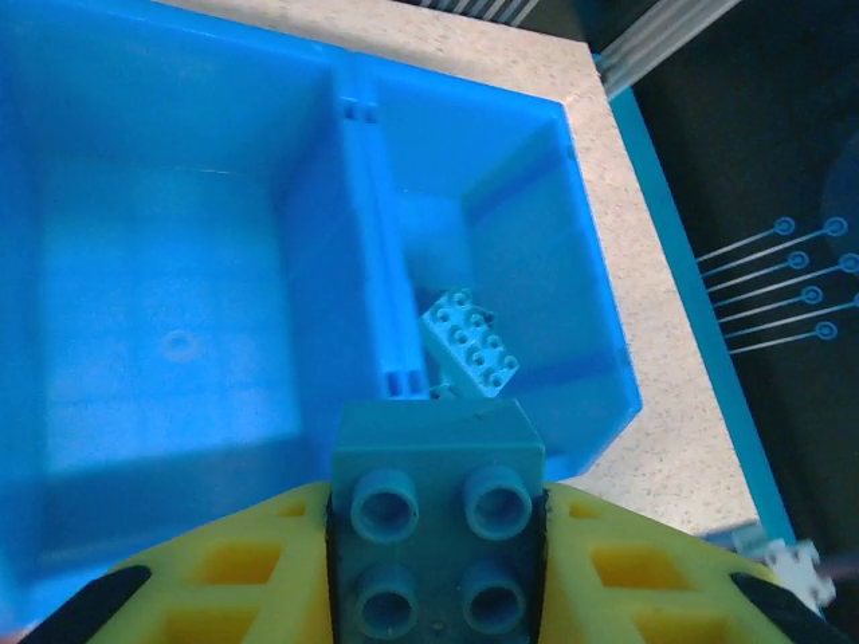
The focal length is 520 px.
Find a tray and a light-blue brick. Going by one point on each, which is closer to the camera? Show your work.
Tray: at (161, 81), depth ≈ 24.7 cm
Light-blue brick: at (436, 537), depth ≈ 7.9 cm
Comparison: 7.9 < 24.7
Closer to the camera: light-blue brick
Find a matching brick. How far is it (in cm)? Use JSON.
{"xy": [473, 346], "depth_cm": 30.5}
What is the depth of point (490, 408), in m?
0.09
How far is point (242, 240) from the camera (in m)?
0.32
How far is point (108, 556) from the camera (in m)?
0.24
